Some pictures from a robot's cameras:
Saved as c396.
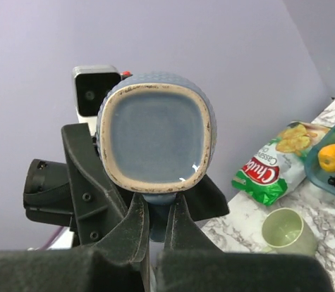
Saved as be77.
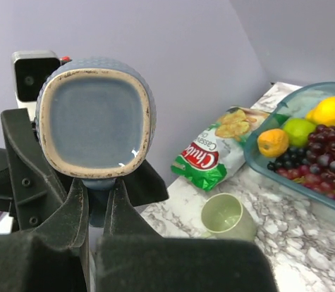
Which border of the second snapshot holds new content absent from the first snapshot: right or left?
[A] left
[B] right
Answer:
B
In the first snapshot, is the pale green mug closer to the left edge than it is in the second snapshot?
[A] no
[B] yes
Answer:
A
